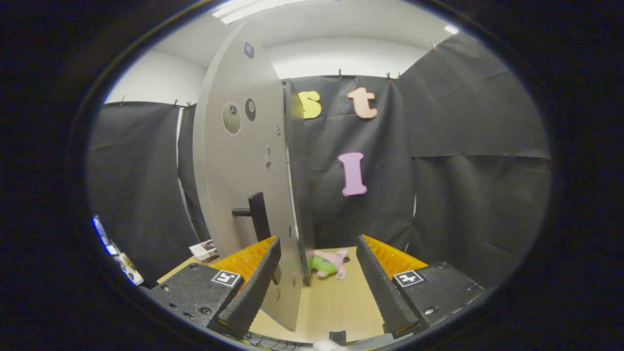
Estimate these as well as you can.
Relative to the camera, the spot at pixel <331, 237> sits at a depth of 1076 mm.
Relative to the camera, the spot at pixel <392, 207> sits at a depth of 1012 mm.
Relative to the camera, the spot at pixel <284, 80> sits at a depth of 456 mm.
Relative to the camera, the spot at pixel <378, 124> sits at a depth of 976 mm.
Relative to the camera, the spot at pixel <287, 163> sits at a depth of 489 mm.
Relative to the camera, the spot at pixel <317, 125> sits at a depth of 1017 mm.
